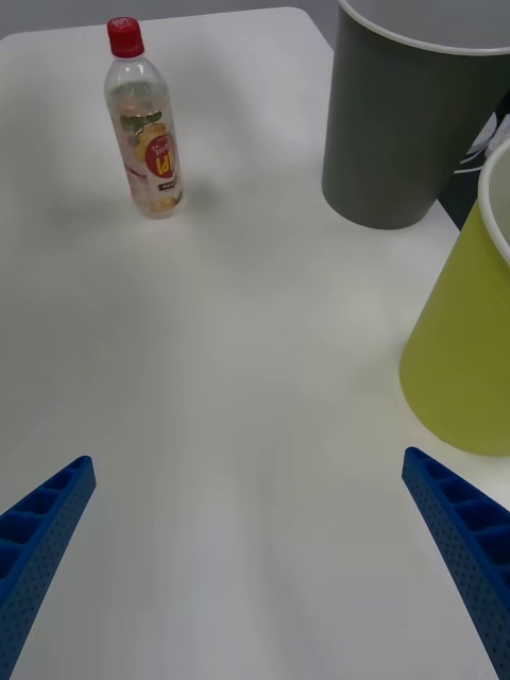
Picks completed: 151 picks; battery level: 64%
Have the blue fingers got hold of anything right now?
No, the gripper is open and isn't holding or touching anything.

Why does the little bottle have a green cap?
Its cap is actually red.

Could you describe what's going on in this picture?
A small clear bottle with a red cap and a colourful label stands on a white surface. On the right are a dark grey container and a yellow-green one, both partly cut off by the frame. Two blue gripper fingers reach in from the bottom corners.

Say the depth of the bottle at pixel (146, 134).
Approximately 43.3 centimeters.

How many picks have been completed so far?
So far, 151 picks have been completed.

